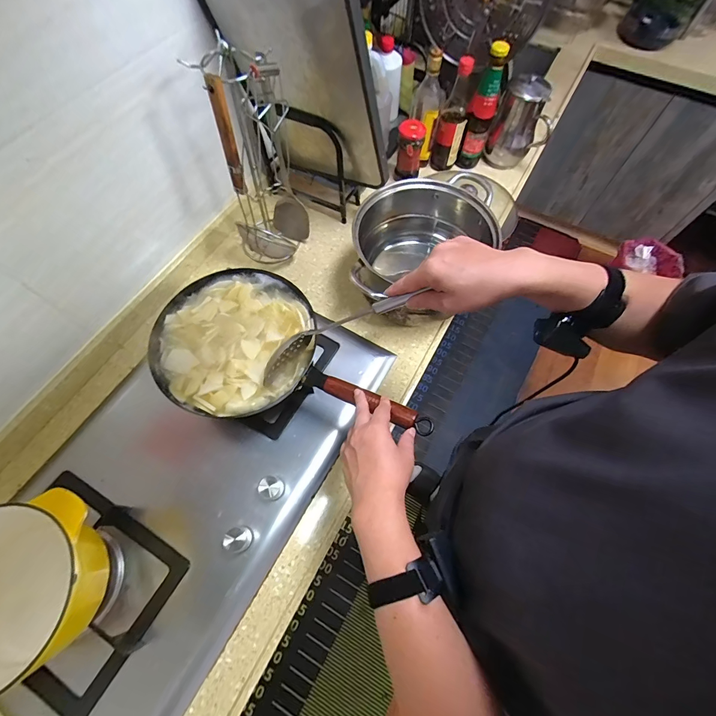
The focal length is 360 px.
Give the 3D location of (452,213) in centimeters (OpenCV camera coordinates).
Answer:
(20.6, -31.6, 77.9)

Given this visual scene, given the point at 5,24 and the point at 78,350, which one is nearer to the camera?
the point at 5,24

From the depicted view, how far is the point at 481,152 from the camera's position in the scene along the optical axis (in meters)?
0.988

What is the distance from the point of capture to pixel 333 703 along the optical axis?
3.835ft

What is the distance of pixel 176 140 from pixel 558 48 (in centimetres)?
154.9

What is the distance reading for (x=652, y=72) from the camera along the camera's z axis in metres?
1.291

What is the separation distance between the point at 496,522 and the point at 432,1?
1.170 m

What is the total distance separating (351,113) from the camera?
2.243 ft

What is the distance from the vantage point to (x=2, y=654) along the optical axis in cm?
45.9

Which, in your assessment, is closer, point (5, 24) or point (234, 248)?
point (5, 24)

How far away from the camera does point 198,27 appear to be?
1.969 feet

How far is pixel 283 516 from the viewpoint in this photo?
0.612 meters

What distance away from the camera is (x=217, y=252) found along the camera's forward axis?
856 millimetres

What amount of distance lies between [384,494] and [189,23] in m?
0.784

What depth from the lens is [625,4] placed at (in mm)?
1362

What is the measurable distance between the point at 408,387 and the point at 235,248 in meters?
0.530

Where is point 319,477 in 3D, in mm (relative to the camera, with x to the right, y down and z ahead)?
(-70, 216, 649)

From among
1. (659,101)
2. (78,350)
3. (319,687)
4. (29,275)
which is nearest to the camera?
(29,275)

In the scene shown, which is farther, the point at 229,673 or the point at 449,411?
the point at 449,411

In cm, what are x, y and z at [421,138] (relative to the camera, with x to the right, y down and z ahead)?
(15.8, -54.7, 89.2)

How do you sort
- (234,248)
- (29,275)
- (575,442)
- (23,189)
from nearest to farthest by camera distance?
(575,442) < (23,189) < (29,275) < (234,248)

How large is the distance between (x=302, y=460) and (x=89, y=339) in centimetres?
48.0

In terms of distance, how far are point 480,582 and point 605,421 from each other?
184mm
